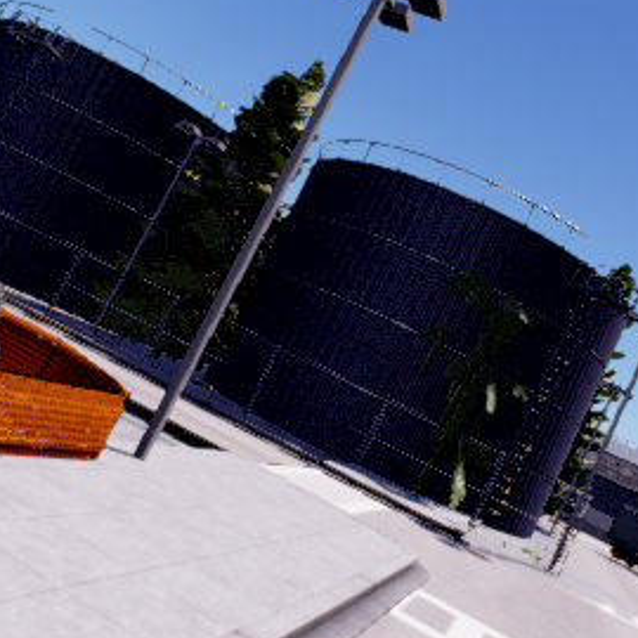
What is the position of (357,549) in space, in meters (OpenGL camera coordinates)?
(0.83, -4.38, -14.51)

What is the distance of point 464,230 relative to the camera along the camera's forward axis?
31587mm

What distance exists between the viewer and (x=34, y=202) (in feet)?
128

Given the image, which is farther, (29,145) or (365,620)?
(29,145)

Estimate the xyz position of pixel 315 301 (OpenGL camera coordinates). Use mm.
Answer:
(54, 810, -33305)

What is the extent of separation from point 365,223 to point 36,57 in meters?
19.3

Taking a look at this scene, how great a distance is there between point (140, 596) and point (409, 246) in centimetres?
2567

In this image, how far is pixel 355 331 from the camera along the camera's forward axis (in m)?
31.9

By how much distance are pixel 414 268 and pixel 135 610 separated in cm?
2562

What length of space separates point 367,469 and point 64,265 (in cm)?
1886

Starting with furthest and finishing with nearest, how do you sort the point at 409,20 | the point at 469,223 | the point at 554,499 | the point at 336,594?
1. the point at 554,499
2. the point at 469,223
3. the point at 409,20
4. the point at 336,594

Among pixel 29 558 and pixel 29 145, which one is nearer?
pixel 29 558

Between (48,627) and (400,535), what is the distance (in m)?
15.0

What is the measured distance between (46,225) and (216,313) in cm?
2804

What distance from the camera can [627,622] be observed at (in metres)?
24.0

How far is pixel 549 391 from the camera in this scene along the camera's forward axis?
32.6 m

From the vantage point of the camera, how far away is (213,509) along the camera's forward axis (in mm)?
12479

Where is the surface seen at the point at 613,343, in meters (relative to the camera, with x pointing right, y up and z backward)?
(14.63, -1.20, -35.77)

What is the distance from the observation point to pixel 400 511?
80.4 ft

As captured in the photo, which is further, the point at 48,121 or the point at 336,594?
the point at 48,121

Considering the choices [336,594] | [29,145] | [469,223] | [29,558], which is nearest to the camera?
[29,558]

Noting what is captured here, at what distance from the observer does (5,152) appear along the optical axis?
39.3 m

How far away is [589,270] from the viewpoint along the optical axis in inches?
1280
